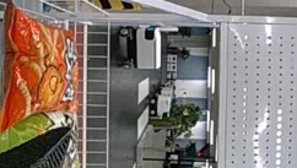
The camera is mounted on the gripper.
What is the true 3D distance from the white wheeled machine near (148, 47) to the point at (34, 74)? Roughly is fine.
4.4 metres
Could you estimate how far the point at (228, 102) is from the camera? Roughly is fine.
0.6 metres
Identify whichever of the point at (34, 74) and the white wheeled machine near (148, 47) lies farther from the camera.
the white wheeled machine near (148, 47)
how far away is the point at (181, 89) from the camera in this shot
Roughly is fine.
13.1 metres
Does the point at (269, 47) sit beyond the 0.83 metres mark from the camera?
no
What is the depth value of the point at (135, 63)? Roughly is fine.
5.0 metres
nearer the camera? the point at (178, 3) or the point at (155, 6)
the point at (155, 6)
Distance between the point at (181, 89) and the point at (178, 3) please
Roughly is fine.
11.0 metres
